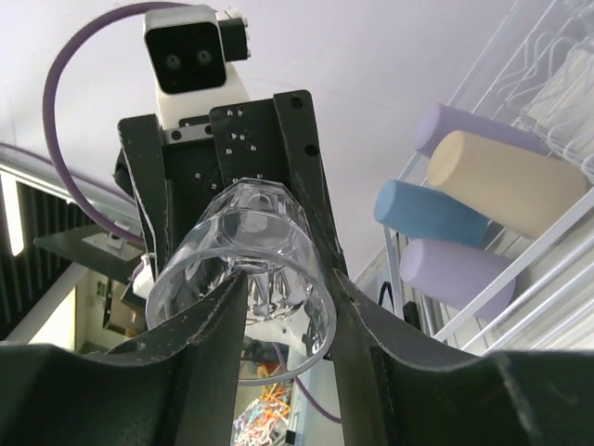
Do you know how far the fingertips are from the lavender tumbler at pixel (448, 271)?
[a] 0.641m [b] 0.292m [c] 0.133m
b
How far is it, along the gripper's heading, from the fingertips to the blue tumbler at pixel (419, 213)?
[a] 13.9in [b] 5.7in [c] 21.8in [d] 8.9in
d
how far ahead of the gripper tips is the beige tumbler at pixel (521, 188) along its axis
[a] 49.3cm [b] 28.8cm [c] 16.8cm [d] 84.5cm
c
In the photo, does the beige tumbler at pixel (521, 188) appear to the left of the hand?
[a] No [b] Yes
a
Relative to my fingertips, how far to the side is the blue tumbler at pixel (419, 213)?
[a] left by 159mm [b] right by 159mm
b
